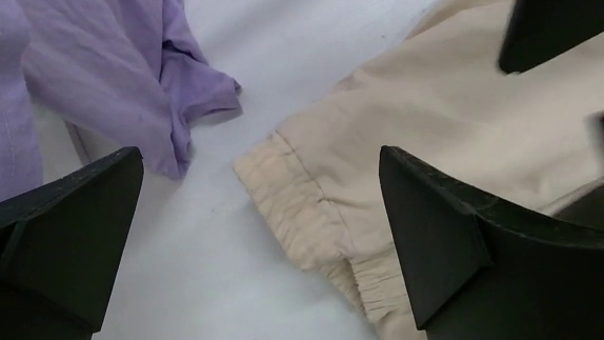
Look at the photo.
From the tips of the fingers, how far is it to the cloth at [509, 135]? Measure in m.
0.255

